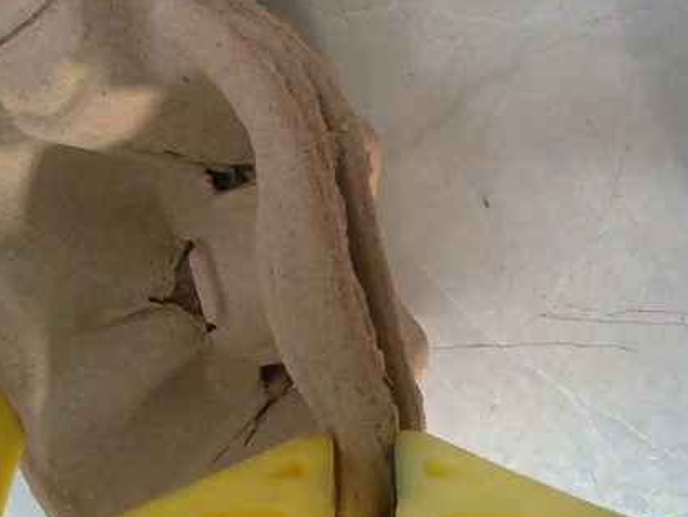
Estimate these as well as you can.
(1) Report the depth value at pixel (x=494, y=63). (Unit: m)
Solution: ~0.14m
(2) distance from camera to pixel (x=479, y=245) (m)?
Solution: ~0.15m
(3) How far away does pixel (x=416, y=103) sit from the point where this was shot (m)?
Solution: ~0.15m
(4) What's the z-distance of pixel (x=439, y=5) from the camera (m)?
Solution: ~0.14m
(5) Pixel (x=357, y=440) is how far from the camera (m)?
Solution: ~0.09m
(6) the depth at pixel (x=532, y=174) (m)?
Solution: ~0.14m
(7) Calculate the distance from pixel (x=357, y=440) to pixel (x=494, y=63). (Unit: m)
Solution: ~0.09m
(8) Roughly how far is pixel (x=439, y=5) from pixel (x=197, y=4) in the actual scene (m)?
Solution: ~0.07m
